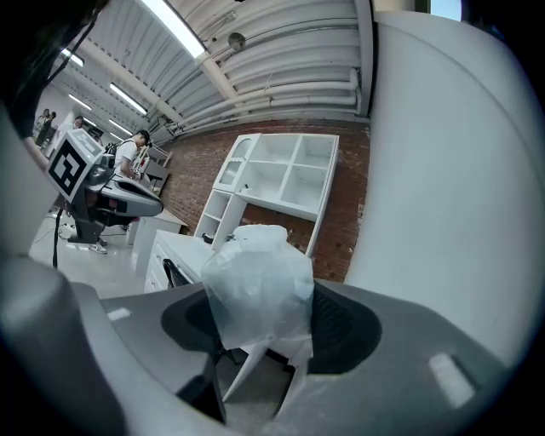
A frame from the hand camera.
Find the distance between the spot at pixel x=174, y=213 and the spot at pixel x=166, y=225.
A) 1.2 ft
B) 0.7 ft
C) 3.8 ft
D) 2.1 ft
D)
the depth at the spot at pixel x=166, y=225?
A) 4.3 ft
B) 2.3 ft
A)
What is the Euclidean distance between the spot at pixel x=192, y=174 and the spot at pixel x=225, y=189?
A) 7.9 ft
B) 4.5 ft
B)
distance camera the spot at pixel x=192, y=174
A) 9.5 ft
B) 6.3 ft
B)
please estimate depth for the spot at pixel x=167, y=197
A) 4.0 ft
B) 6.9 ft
B)
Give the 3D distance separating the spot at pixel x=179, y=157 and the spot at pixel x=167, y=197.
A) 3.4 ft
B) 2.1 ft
A)
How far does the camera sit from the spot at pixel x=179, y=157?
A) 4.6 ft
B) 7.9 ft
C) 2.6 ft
B)
